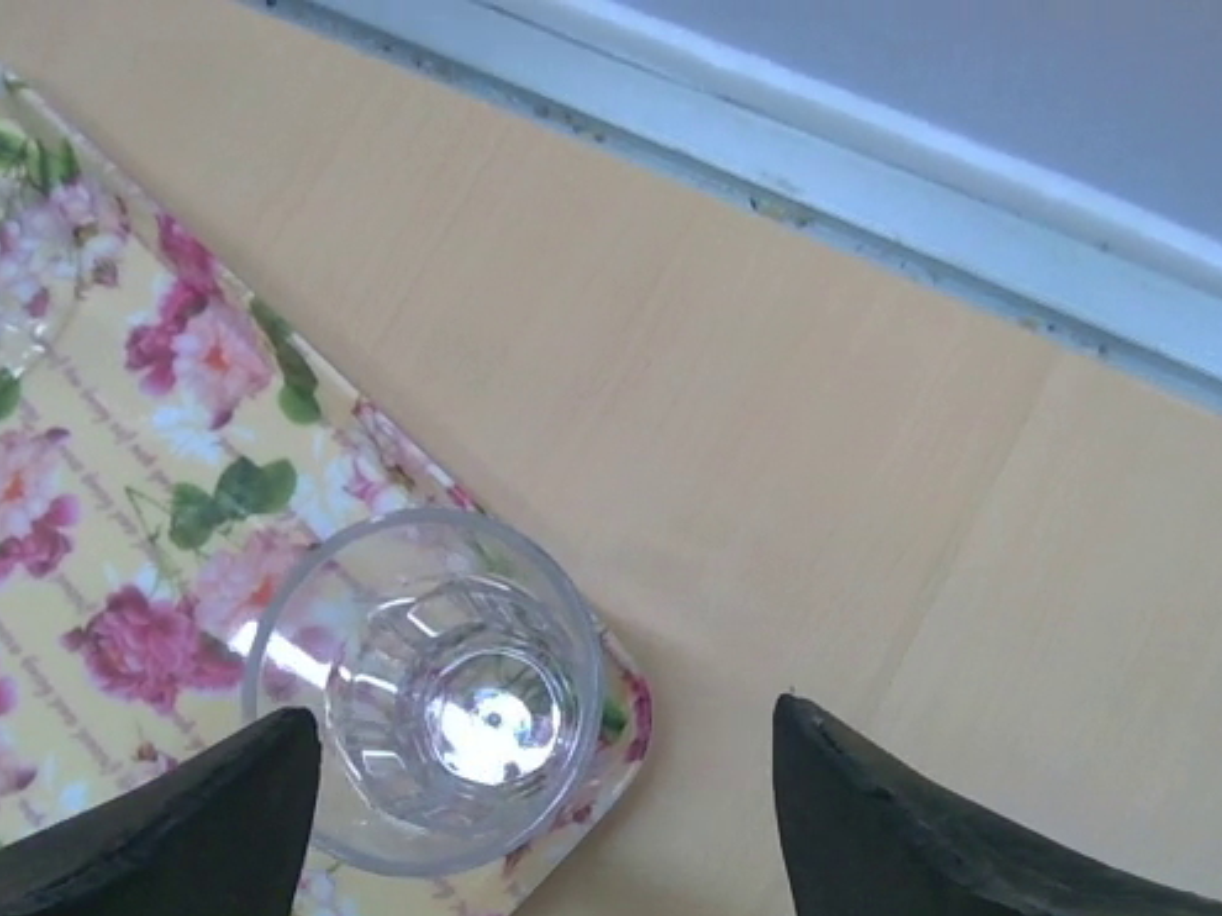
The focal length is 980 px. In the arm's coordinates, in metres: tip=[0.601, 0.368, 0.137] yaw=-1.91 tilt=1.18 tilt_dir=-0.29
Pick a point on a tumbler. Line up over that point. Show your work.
Tumbler: pixel (457, 692)
Going straight down, the gripper lands at: (599, 782)
Error right in the picture ~ -0.035 m
Error up in the picture ~ 0.024 m
Picture right, in the arm's axes = (cos(yaw), sin(yaw)) = (cos(-1.91), sin(-1.91)) = (-0.333, -0.943)
Picture up, in the arm's axes = (-sin(yaw), cos(yaw)) = (0.943, -0.333)
Move = error right * picture right + error up * picture up = -0.035 * (-0.333, -0.943) + 0.024 * (0.943, -0.333) = (0.034, 0.025) m
Goal = tip + move = (0.601, 0.368) + (0.034, 0.025) = (0.635, 0.393) m
Length of the move = sqrt(0.034**2 + 0.025**2) = 0.042 m
Lined up already (within 0.02 m)? 0.042 >= 0.02, so no
